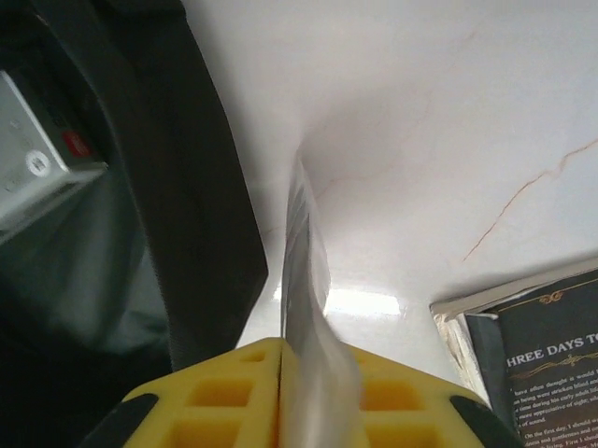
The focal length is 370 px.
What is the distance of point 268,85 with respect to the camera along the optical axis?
9.43 inches

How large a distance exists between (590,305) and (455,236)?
0.091 meters

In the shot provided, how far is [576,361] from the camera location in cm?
23.7

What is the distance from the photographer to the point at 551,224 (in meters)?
0.231

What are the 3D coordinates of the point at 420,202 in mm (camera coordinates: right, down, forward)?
(82, -15, 242)

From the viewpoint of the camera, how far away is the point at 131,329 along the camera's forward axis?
0.889ft

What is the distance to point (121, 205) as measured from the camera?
0.256m

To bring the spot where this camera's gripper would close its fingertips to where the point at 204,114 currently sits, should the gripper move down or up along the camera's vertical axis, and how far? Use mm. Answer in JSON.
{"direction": "up", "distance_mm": 99}

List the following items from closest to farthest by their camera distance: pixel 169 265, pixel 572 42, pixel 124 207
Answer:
1. pixel 169 265
2. pixel 572 42
3. pixel 124 207

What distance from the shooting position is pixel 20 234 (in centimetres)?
25.5

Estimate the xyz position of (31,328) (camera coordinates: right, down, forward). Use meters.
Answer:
(-0.212, 0.083, 0.289)

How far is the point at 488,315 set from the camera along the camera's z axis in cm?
22.8

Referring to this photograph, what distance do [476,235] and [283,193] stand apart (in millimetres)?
132

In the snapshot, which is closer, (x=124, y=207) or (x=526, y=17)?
(x=526, y=17)

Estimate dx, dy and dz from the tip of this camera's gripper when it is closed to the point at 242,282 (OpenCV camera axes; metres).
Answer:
(-0.036, 0.003, 0.136)

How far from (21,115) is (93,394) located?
21.5cm

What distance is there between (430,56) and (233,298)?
0.185 metres

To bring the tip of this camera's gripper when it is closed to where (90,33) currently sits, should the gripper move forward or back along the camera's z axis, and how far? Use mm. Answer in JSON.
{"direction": "forward", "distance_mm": 55}

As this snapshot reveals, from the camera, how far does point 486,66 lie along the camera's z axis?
0.699 feet

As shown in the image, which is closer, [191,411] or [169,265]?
[191,411]

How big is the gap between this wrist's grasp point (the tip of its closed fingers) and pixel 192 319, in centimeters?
9.4

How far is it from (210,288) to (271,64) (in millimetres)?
146

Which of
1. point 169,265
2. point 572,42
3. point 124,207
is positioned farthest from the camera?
point 124,207

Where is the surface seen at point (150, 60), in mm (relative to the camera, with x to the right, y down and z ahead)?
(-76, -85, 189)

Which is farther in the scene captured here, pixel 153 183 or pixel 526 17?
pixel 526 17

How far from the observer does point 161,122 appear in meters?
0.185

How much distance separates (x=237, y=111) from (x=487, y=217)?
179 millimetres
